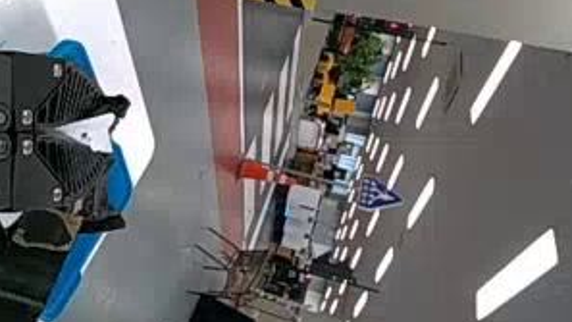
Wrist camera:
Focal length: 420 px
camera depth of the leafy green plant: 10.08 m
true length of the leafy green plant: 1.37 m
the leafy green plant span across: 0.84 m
